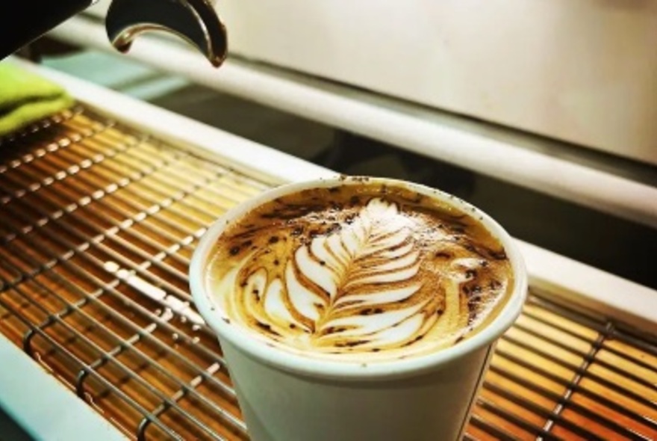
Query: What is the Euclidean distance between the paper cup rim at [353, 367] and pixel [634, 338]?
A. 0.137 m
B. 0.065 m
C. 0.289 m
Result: A
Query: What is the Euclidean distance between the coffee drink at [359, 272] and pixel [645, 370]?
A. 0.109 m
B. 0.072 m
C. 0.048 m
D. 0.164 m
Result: A
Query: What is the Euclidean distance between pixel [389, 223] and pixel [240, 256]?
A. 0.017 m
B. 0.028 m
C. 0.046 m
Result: C
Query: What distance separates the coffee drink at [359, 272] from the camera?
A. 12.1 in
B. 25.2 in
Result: A
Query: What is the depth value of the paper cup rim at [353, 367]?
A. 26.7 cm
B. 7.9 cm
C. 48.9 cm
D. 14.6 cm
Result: A
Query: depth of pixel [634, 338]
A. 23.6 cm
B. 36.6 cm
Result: B
